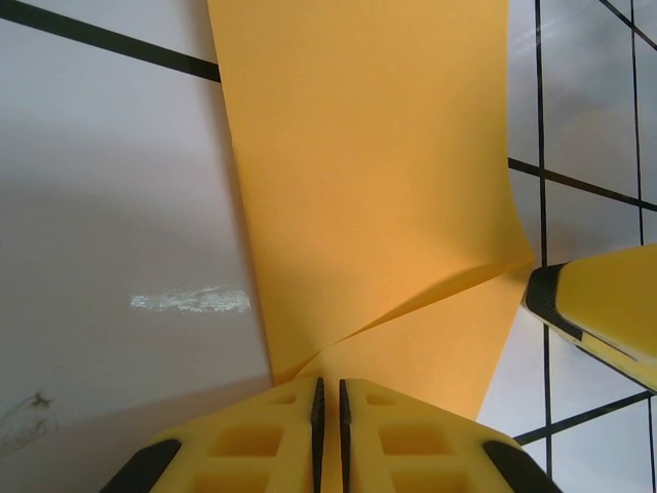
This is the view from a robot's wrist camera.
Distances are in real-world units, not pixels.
A straight line from pixel (375, 386) to pixel (338, 233) would be 3.7 cm long.
Relative to the camera, pixel (572, 416) is deeper than pixel (252, 426) by 9.5 cm.
The depth of pixel (226, 413) is 7.3 cm.
The camera sees pixel (206, 135) at a depth of 8.6 cm.
Between pixel (160, 90) and pixel (206, 135), the distance is 1.2 cm.
In this image, the depth of pixel (338, 233) is roughly 10.0 cm.
Pixel (375, 386) has a depth from the camera of 8.4 cm.
